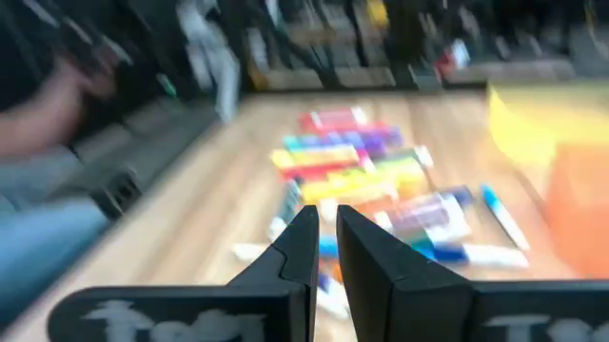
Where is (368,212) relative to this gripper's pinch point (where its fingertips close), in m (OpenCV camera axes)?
(0.062, 0.028, 0.237)

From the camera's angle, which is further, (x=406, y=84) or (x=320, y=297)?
(x=406, y=84)

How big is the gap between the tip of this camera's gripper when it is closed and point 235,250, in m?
0.228

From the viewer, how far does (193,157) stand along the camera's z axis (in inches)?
19.77

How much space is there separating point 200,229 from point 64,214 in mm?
191

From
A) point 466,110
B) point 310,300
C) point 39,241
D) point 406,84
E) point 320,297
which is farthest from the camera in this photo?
point 406,84

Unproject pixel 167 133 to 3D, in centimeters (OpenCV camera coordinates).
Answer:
(-26.5, -7.2, 60.4)

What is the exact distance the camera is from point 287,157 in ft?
1.533

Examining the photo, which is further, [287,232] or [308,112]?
[308,112]

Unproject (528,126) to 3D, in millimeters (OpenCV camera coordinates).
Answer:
(294, -57, 400)

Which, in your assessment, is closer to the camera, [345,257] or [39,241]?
[345,257]

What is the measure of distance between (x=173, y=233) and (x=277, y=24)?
524 mm

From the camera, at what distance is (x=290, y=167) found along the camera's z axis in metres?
0.442

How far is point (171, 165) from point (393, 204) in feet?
1.119

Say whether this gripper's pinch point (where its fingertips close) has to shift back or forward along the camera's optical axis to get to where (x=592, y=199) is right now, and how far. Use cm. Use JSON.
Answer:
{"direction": "forward", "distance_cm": 13.3}

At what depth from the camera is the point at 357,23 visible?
0.660 meters

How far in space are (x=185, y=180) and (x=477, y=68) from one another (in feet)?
2.153

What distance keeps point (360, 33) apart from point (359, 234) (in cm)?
67.3

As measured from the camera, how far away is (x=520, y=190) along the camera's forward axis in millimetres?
354

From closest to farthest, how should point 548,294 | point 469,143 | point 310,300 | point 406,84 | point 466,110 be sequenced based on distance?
point 548,294 → point 310,300 → point 469,143 → point 466,110 → point 406,84

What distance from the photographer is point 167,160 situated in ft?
1.657

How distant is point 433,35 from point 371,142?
1.019ft

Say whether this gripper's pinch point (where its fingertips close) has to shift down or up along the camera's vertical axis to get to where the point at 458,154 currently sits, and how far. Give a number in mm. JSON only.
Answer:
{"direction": "up", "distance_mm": 41}

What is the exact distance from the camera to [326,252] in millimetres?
302

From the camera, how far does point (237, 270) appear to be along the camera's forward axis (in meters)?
0.291

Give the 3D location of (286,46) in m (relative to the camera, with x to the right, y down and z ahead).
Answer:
(-0.037, -0.281, 0.700)

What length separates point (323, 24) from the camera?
671 mm
